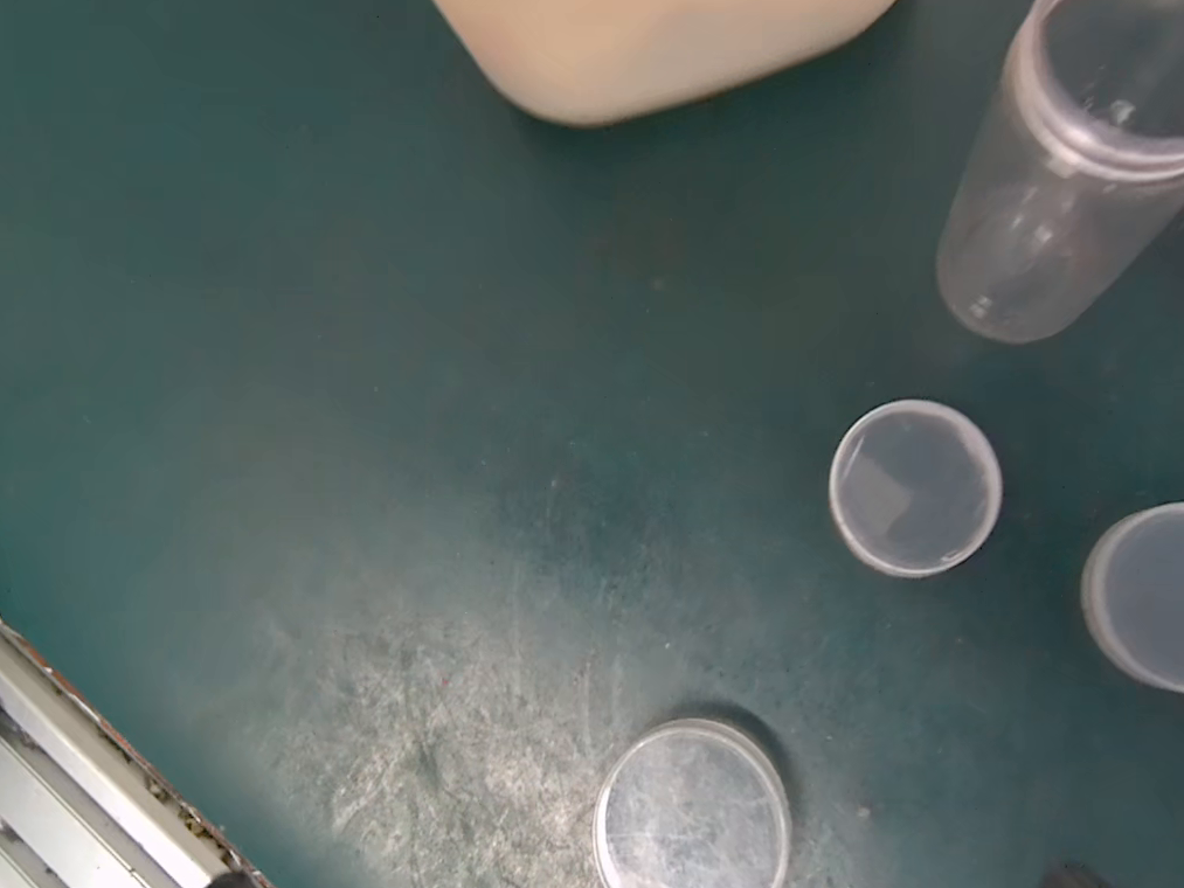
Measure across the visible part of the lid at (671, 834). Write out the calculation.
Physical size ≈ 6.7 cm
Endpoints: (594, 834), (790, 834)
Apparent size = 790 - 594 = 196 px
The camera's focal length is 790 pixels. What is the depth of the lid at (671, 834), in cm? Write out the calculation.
Distance = focal length * physical size / apparent size = 790 * 6.7 / 196 = 27.0 cm
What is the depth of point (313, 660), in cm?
30.6
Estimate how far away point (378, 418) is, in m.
0.318
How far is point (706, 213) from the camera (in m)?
0.307
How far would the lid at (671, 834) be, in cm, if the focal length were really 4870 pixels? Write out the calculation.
Distance = focal length * physical size / apparent size = 4870 * 6.7 / 196 = 166.5 cm
